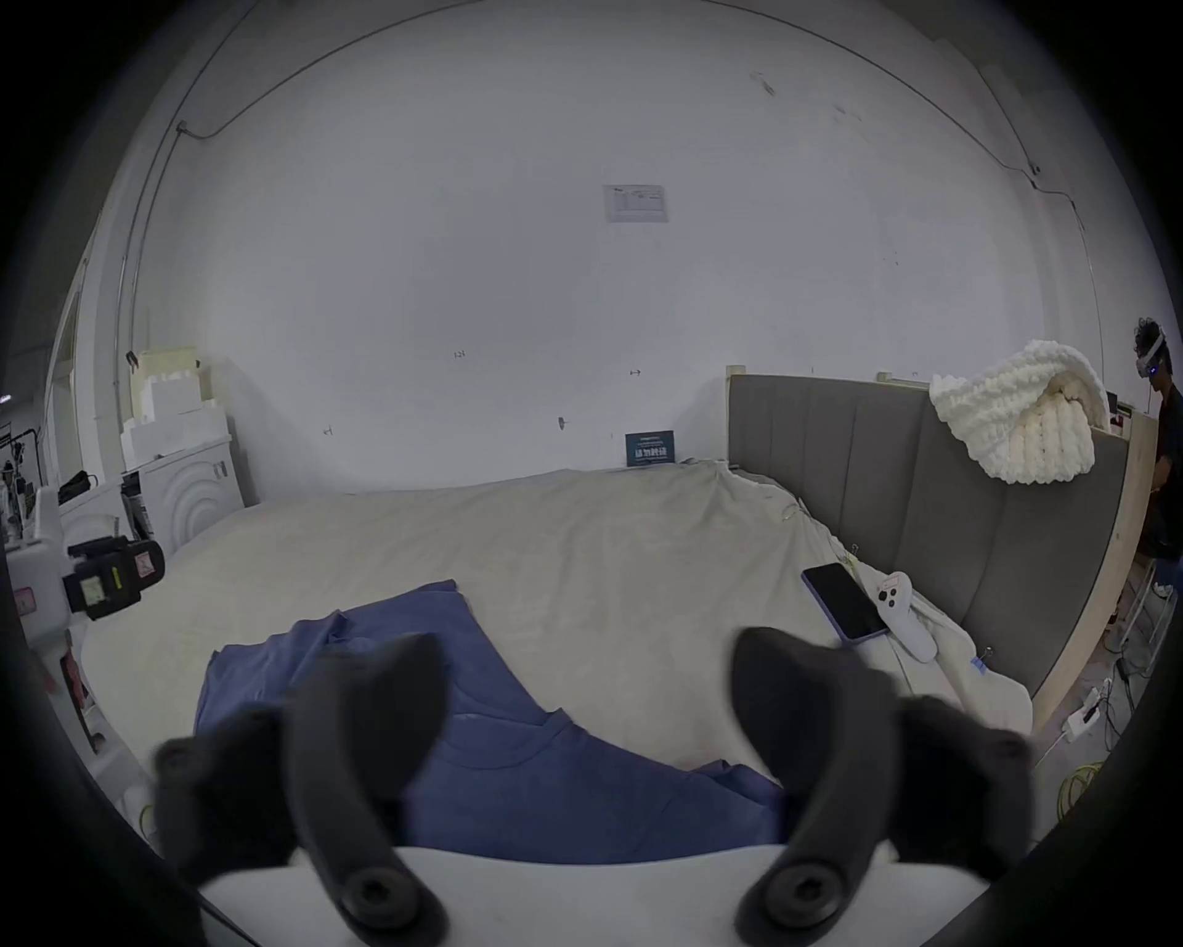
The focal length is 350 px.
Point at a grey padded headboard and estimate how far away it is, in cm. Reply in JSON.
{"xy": [835, 432], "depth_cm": 55.6}
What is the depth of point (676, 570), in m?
0.56
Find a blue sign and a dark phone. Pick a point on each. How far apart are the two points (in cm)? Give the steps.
Blue sign: at (647, 449), depth ≈ 124.6 cm
Dark phone: at (852, 613), depth ≈ 37.6 cm
Offset in the image plane ≈ 32.9 cm
Depth offset = 124.6 − 37.6 = 87.0 cm
Distance = √(offset in the image plane² + depth offset²) = √(32.9² + 87.0²) = 93.0 cm
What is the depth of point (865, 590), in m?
0.40
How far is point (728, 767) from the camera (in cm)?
22.0
